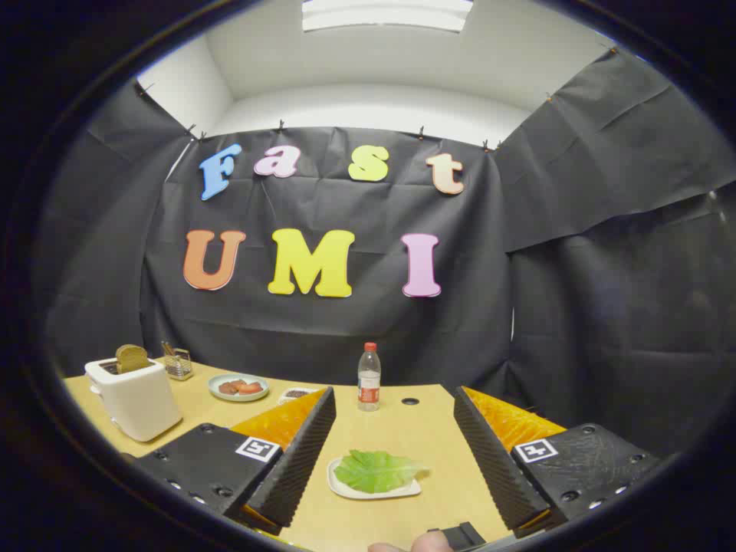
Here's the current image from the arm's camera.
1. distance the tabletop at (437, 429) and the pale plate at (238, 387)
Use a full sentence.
The distance from the tabletop at (437, 429) to the pale plate at (238, 387) is 59.7 cm.
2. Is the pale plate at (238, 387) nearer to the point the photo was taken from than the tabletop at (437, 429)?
no
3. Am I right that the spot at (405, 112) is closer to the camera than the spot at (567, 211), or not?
no
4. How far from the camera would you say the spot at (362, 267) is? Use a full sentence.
The range from the camera to the spot at (362, 267) is 104.1 cm.
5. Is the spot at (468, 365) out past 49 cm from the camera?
yes
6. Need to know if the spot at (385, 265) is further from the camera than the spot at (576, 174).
yes
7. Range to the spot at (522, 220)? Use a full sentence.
The image puts the spot at (522, 220) at a depth of 91.7 cm.
